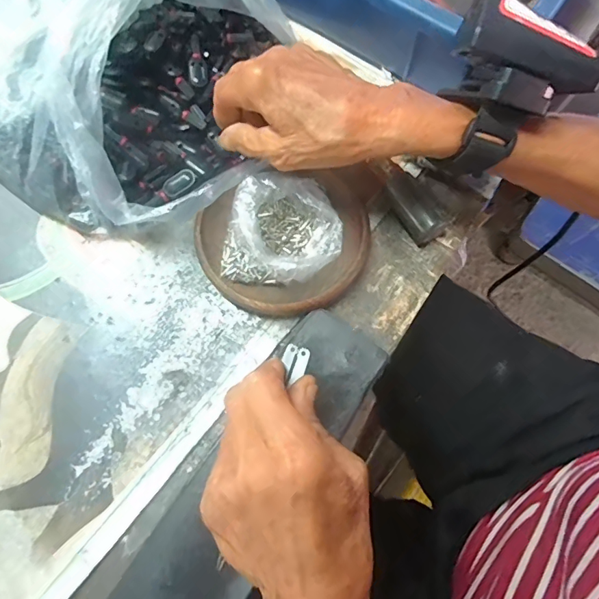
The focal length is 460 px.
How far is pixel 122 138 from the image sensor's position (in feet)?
1.00

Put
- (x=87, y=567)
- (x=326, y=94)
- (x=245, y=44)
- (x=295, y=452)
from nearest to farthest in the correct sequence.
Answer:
(x=295, y=452)
(x=326, y=94)
(x=87, y=567)
(x=245, y=44)

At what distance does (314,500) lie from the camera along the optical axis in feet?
0.61

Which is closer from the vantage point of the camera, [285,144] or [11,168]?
[285,144]

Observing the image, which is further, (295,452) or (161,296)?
(161,296)

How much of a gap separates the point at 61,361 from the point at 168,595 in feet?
0.49

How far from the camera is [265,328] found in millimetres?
303

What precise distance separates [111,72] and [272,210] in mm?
148

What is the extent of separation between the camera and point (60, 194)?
0.30 meters

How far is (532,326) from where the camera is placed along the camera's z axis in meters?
0.96

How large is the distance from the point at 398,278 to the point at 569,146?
127 millimetres

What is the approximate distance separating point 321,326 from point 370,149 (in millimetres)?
114

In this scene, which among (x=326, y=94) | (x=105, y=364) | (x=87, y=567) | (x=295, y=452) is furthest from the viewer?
(x=105, y=364)

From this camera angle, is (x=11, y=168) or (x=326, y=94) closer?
(x=326, y=94)

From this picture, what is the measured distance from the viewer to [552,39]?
0.21m

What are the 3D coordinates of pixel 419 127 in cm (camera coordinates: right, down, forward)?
(6.3, -9.1, 23.5)

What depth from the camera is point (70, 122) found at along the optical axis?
255mm

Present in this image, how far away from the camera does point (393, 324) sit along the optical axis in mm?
308

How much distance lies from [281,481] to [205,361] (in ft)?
0.42

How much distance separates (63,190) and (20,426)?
152mm

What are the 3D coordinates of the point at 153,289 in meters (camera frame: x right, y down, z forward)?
(-0.100, -0.008, 0.314)

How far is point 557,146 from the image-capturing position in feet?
0.79

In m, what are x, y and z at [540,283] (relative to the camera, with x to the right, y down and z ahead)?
(0.520, -0.036, 0.993)
